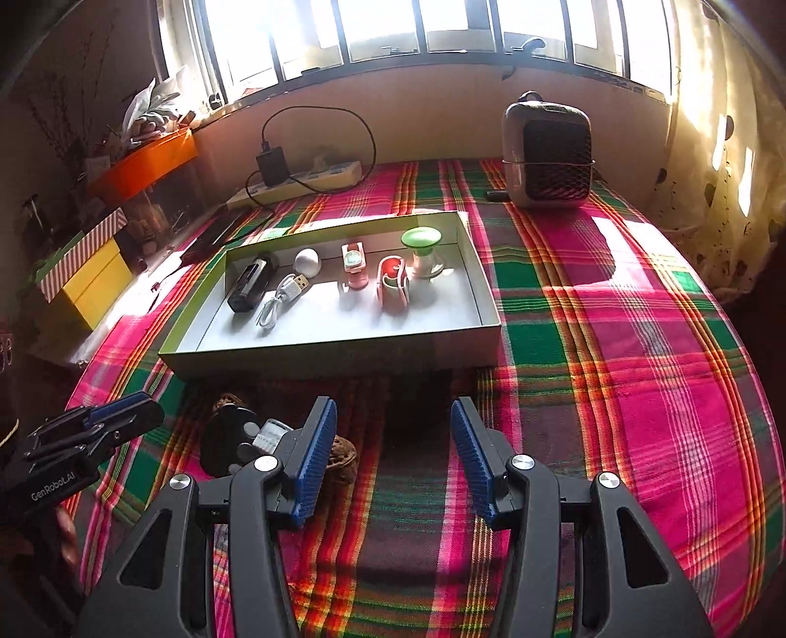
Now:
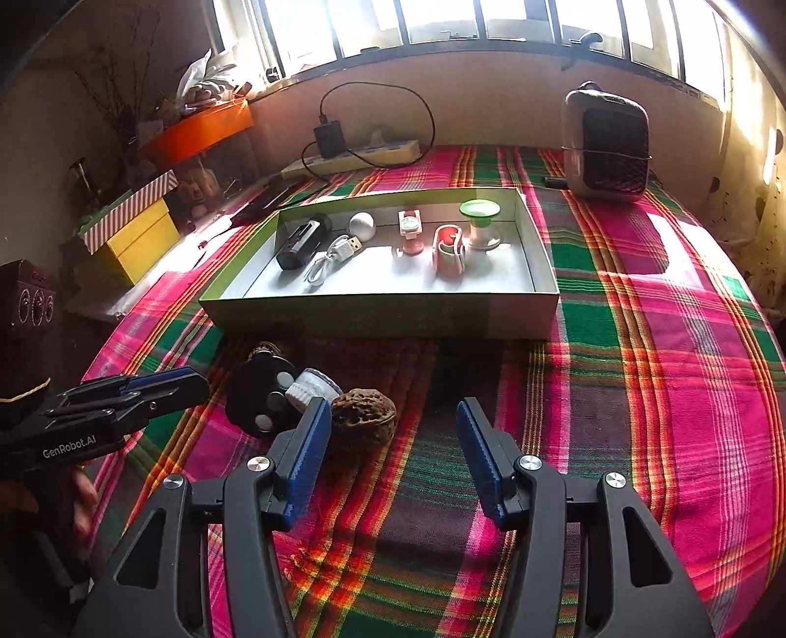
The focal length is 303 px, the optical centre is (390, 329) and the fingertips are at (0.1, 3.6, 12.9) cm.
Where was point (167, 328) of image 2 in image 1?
[130, 378]
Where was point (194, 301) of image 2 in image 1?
[153, 349]
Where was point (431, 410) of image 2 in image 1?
[389, 446]
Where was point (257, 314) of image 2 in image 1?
[214, 363]
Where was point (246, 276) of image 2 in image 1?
[200, 322]
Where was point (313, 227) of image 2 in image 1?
[260, 268]
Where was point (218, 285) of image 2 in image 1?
[174, 336]
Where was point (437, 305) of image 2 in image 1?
[385, 341]
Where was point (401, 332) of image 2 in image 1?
[352, 371]
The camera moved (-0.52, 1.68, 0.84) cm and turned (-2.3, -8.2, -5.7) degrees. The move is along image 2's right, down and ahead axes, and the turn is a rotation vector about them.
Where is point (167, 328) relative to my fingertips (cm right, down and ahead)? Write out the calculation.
In image 1: (130, 378)
Lens distortion: too large to triangulate
Depth by eye ≈ 25.5 cm
Right of the camera ≈ -23.4 cm
Down from the camera ≈ -0.1 cm
From the fingertips = (right, down, depth) - fingertips = (-23.4, -0.1, 25.5) - (0.1, 3.6, 12.9) = (-23.5, -3.7, 12.6) cm
Would closing now pinch that exact spot? no
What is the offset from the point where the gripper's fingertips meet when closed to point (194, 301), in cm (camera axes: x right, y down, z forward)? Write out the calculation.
In image 1: (153, 349)
Lens distortion: too large to triangulate
Depth by eye ≈ 27.7 cm
Right of the camera ≈ -21.2 cm
Down from the camera ≈ -3.0 cm
From the fingertips = (right, down, depth) - fingertips = (-21.2, -3.0, 27.7) - (0.1, 3.6, 12.9) = (-21.3, -6.6, 14.8) cm
Would closing now pinch that exact spot? no
